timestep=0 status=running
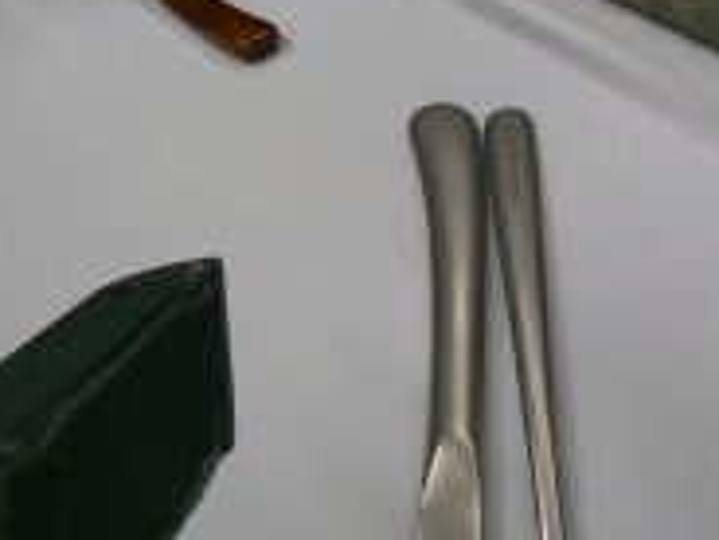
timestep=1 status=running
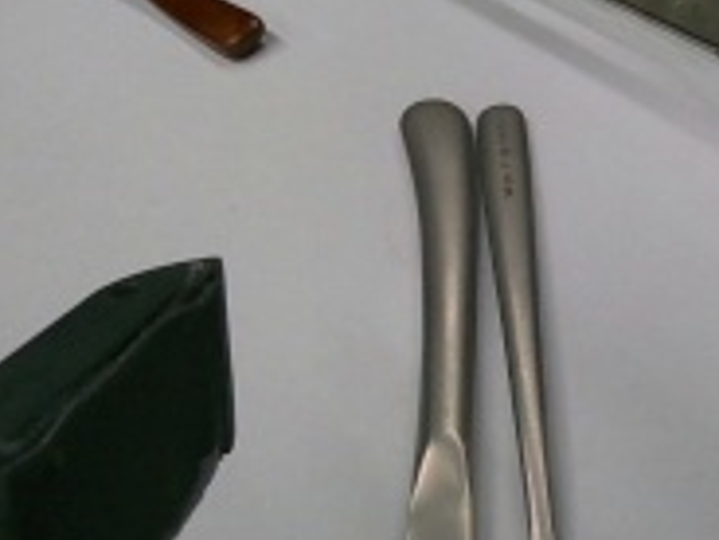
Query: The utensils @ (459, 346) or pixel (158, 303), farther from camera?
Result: the utensils @ (459, 346)
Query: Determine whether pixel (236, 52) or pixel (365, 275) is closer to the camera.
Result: pixel (365, 275)
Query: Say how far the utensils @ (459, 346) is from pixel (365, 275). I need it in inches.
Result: about 1.3 in
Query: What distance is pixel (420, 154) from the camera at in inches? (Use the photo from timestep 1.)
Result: about 8.6 in
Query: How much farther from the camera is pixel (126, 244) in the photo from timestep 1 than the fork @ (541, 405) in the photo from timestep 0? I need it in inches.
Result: 2.4 in
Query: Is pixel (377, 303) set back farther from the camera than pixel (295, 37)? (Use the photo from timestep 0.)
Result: no
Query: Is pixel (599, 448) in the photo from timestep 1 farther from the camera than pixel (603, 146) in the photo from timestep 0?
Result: no
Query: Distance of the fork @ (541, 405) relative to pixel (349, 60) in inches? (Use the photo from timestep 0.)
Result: about 5.4 in
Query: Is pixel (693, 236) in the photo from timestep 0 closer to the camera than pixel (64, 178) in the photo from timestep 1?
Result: yes
